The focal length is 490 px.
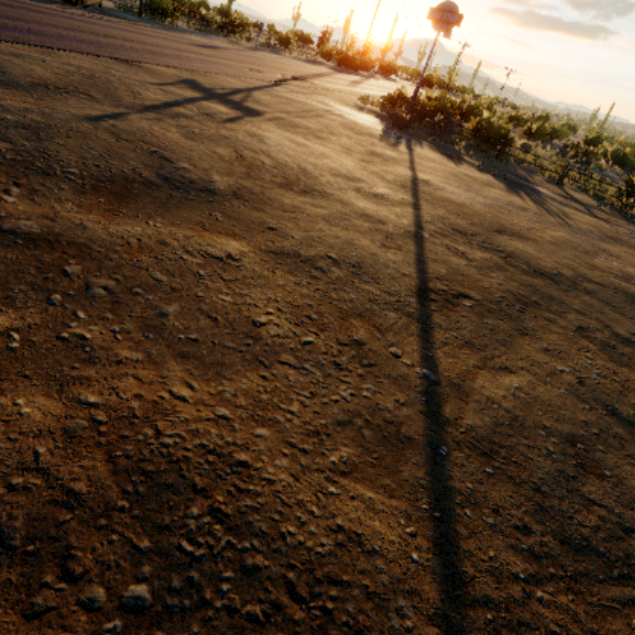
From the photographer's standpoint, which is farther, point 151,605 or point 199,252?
point 199,252

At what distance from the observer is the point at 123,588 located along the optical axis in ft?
7.23

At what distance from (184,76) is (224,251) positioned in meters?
10.2

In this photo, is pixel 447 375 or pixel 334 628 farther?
pixel 447 375

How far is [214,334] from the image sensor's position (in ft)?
13.0

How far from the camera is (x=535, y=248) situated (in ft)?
29.5

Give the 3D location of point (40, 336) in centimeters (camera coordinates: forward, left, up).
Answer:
(330, 191, -12)

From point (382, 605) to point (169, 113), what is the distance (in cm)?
891

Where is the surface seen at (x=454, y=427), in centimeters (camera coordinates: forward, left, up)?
(397, -109, -86)

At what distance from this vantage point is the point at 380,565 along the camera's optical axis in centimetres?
272

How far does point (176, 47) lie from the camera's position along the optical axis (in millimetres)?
17697

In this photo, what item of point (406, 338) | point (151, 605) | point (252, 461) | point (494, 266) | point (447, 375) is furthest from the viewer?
point (494, 266)

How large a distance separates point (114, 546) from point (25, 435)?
2.68 feet

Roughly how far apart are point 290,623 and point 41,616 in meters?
1.06

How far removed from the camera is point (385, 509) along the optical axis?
3.05 metres

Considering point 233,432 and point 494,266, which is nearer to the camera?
point 233,432

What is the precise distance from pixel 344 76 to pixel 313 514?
36.2 meters

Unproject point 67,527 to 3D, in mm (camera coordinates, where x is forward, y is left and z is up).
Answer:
(2323, 1181, -983)

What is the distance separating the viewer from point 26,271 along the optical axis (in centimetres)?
382

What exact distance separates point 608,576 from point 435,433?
1.33m

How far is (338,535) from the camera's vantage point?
9.11 ft

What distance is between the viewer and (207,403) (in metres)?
3.28

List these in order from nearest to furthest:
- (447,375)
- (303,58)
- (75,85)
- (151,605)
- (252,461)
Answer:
1. (151,605)
2. (252,461)
3. (447,375)
4. (75,85)
5. (303,58)
